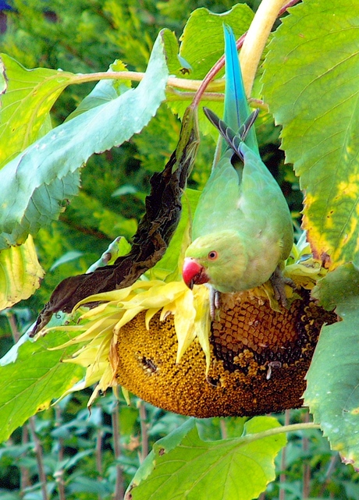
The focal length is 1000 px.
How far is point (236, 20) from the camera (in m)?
1.17
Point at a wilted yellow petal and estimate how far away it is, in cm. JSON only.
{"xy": [184, 322], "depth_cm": 89.7}
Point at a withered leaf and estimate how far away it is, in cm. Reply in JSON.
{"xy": [143, 236], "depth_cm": 89.3}
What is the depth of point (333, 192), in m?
0.88
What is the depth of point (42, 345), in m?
1.05
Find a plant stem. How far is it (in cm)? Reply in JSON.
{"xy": [140, 77], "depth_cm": 100.0}
